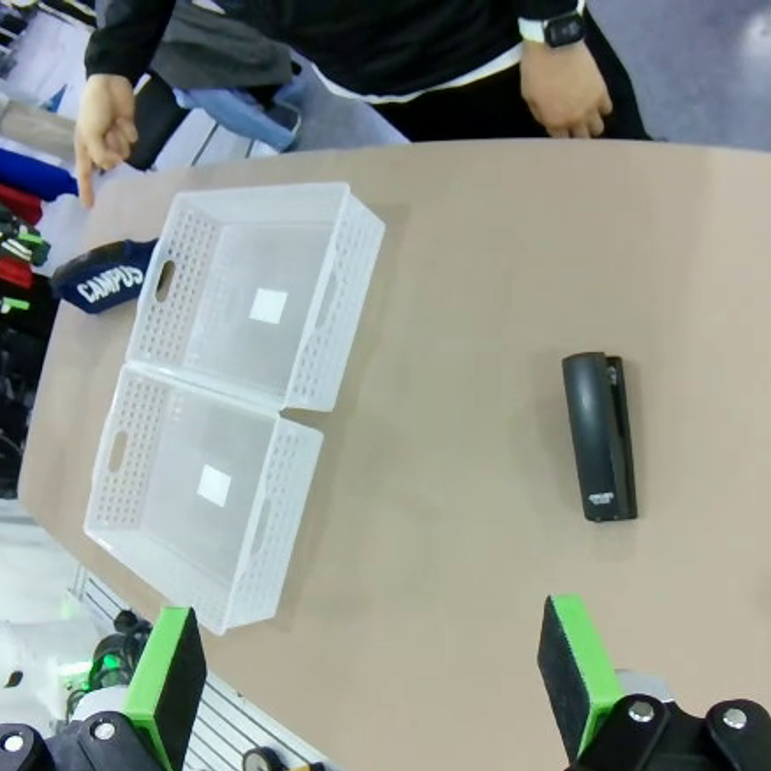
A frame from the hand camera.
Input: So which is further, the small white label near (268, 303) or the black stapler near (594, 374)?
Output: the small white label
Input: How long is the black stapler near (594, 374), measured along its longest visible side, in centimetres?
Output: approx. 11.4 centimetres
